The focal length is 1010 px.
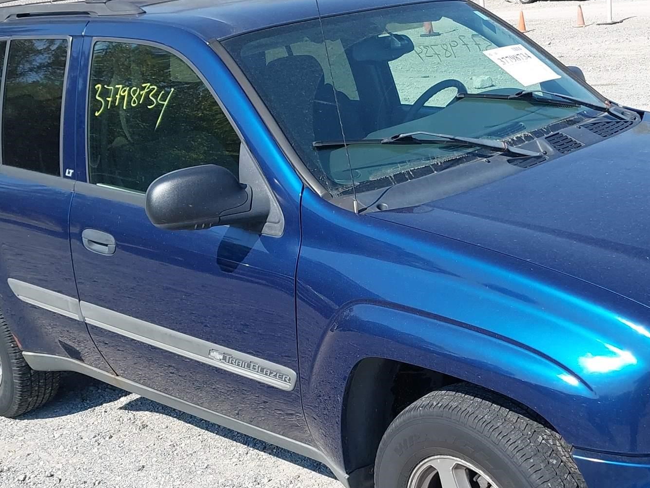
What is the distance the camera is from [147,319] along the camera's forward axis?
4.01m

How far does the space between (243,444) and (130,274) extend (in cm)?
114

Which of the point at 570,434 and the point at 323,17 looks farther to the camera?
the point at 323,17

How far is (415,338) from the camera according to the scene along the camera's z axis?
2908 millimetres

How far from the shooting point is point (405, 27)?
416 centimetres

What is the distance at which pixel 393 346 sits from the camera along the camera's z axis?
2985 mm

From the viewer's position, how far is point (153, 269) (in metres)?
3.88

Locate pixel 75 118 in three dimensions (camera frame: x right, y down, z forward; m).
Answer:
(-1.01, -0.50, 4.23)

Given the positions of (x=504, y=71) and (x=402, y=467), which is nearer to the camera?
(x=402, y=467)

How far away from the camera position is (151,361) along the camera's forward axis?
4.14 meters

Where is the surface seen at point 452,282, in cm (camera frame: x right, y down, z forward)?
(37, 11, 287)

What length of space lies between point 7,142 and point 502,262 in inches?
106

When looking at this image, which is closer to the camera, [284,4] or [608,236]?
[608,236]

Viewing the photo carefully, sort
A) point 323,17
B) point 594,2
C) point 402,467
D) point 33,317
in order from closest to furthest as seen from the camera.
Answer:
point 402,467 → point 323,17 → point 33,317 → point 594,2

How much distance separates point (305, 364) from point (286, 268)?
331 mm

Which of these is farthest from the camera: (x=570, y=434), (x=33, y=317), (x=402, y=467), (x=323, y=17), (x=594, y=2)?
(x=594, y=2)

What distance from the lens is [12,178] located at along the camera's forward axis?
4.57m

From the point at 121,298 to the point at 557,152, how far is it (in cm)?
180

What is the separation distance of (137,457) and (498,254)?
2.51 metres

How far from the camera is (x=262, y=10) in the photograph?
3.99 m

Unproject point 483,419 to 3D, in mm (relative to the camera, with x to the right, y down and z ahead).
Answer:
(447, 494, 2785)

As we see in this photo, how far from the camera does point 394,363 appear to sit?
10.5 feet

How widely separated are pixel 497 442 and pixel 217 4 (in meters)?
2.24
